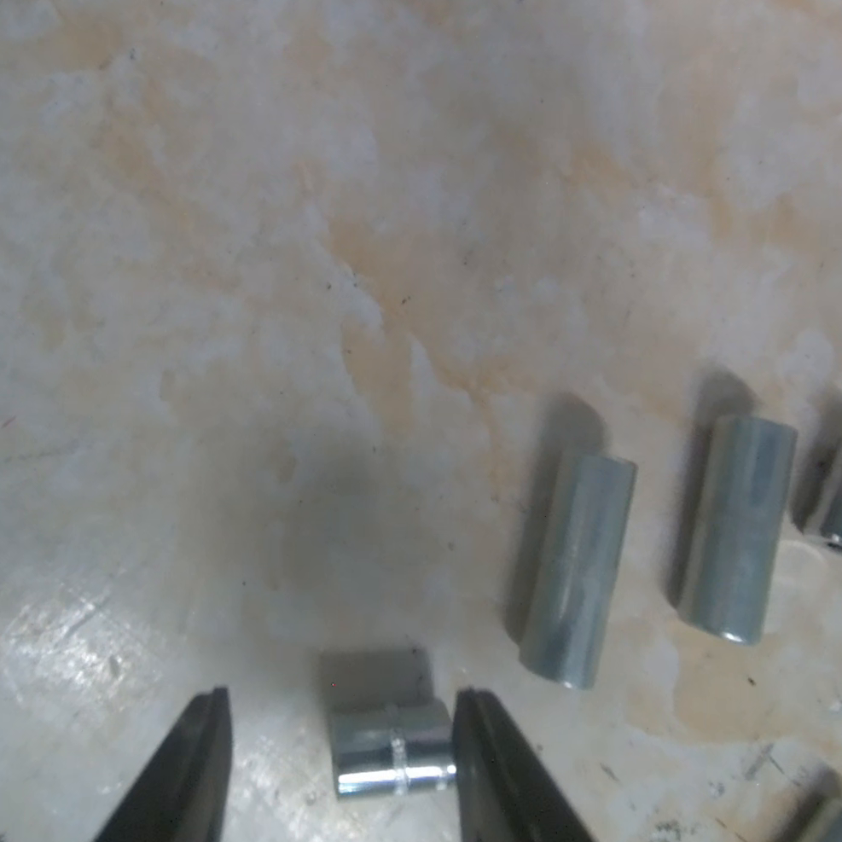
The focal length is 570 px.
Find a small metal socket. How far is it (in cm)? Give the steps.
Pixel: (563, 637)
Opposite edges: (540, 561), (615, 577)
Span in pixels = sqrt((615 - 540)^2 + (577 - 561)^2) = 77 px
Real span: about 1.6 cm
Distance = focal length * real span / span in pixels = 570 * 1.6 / 77 = 11.8 cm
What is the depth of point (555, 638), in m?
0.12
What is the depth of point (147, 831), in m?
0.06
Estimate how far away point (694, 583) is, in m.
0.13
